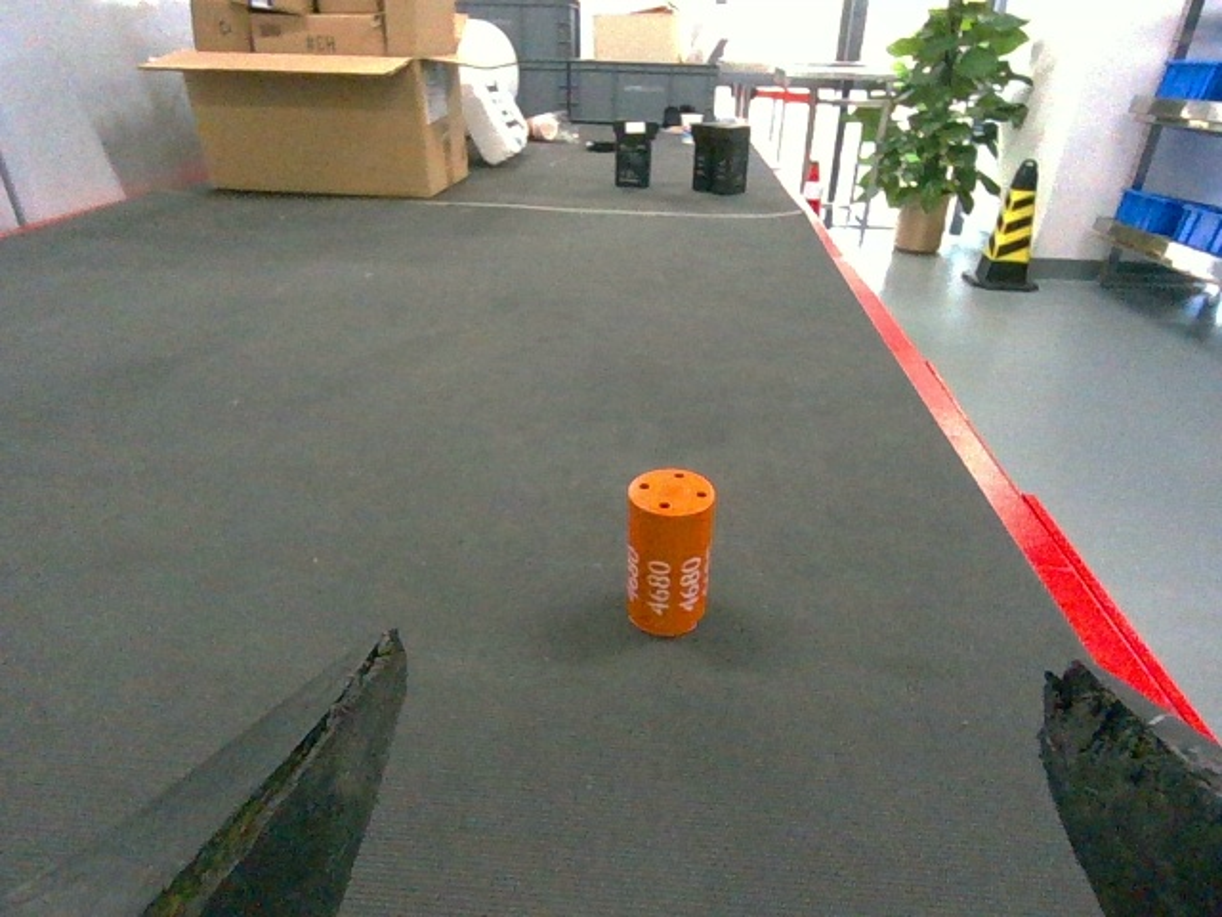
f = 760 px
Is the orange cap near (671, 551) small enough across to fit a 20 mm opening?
no

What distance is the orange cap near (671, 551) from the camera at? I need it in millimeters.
I'd say 379 mm.

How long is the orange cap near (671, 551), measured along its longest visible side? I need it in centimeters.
It's 8.9 cm long.

